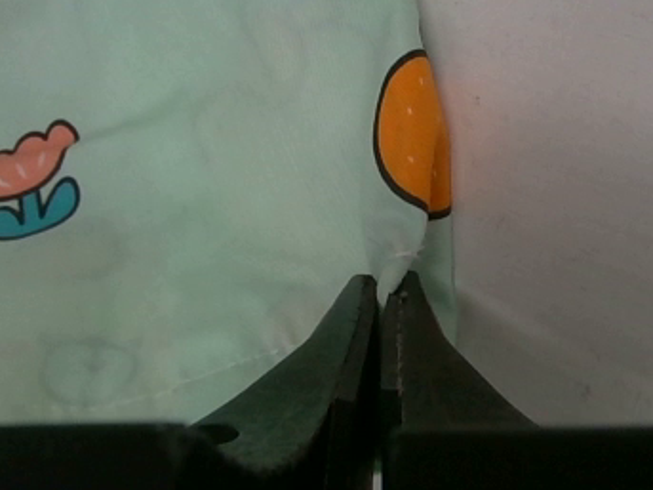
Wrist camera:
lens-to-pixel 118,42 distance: 210 millimetres
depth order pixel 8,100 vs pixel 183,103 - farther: pixel 8,100
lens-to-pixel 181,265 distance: 198 millimetres
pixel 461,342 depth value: 153 millimetres
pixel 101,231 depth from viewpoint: 215 millimetres
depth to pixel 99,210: 216 millimetres
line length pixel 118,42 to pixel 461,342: 127 millimetres
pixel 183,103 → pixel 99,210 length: 42 millimetres
